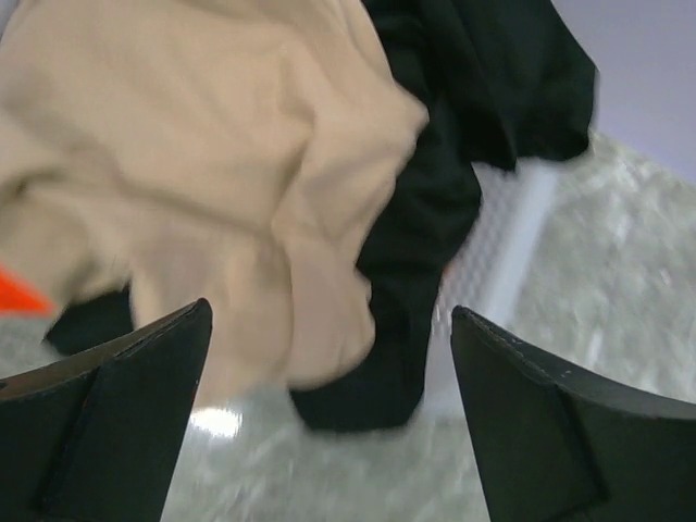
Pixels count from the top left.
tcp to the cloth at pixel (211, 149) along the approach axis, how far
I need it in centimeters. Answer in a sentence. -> Projected onto the approach axis, the distance from the fingertips to the cloth at pixel (211, 149) comes to 9.9 cm.
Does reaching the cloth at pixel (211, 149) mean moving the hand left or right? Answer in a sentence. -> In the photo, the cloth at pixel (211, 149) is found to the left of the gripper.
